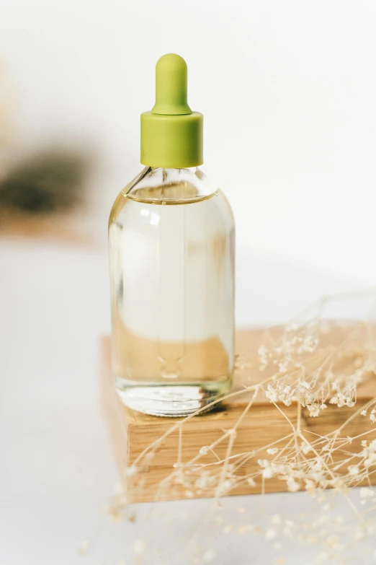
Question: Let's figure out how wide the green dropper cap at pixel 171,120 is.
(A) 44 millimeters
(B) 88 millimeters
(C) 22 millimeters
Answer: C

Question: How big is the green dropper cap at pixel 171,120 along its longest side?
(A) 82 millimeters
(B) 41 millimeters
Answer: B

